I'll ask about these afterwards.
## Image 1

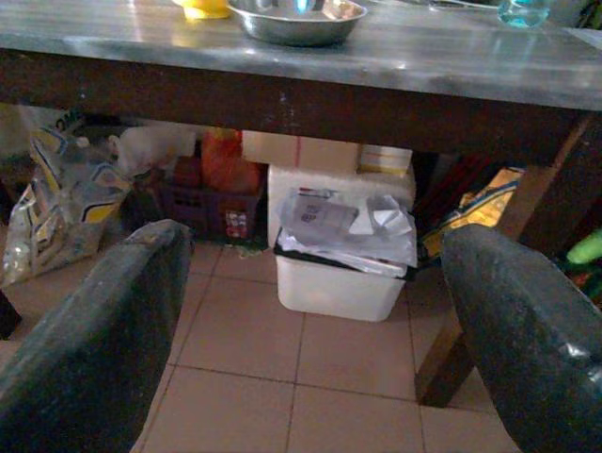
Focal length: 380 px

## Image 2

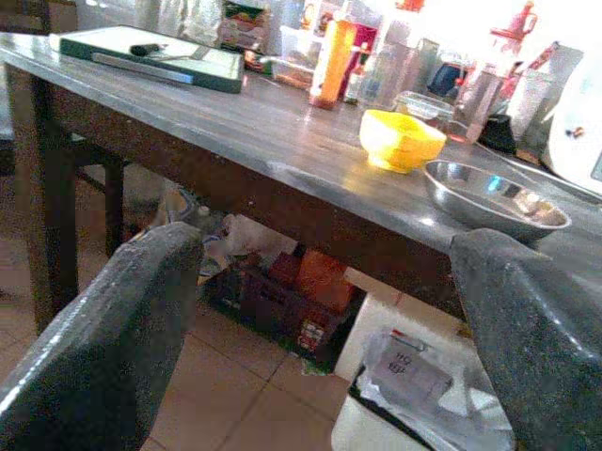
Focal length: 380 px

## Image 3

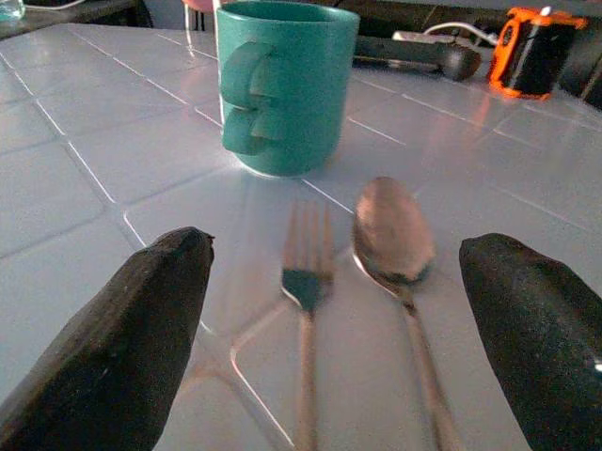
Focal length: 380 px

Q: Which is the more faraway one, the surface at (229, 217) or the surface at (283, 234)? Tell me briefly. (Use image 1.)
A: Probably the surface at (229, 217).
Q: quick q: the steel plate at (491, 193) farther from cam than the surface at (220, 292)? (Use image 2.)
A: No
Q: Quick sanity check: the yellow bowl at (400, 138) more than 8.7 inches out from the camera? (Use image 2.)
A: Yes
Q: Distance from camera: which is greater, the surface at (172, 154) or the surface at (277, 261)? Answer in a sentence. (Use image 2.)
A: The surface at (277, 261) is deeper.
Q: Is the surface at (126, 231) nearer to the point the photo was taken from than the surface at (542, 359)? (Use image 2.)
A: No
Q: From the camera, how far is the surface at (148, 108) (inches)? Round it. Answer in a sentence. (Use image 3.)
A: It's 13 inches away.
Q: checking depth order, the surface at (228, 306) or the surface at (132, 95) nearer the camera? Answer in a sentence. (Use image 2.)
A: It's the surface at (132, 95).
